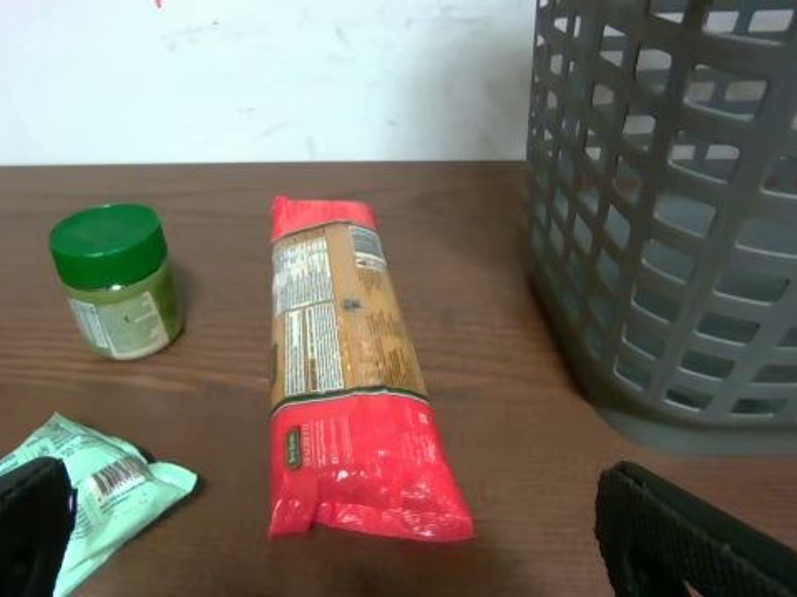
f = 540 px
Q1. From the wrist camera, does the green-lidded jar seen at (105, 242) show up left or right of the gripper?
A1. left

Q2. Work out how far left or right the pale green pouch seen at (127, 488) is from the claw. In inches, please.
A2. 3.6 to the left

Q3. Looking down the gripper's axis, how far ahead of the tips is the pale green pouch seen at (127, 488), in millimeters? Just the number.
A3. 107

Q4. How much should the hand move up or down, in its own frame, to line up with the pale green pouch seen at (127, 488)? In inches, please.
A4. 4.3 down

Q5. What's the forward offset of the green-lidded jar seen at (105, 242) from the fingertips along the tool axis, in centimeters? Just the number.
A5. 22.7

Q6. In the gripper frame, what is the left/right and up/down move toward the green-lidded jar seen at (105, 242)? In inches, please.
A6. 5.2 to the left, 1.4 down

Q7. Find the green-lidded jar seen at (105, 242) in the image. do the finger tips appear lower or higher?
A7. lower

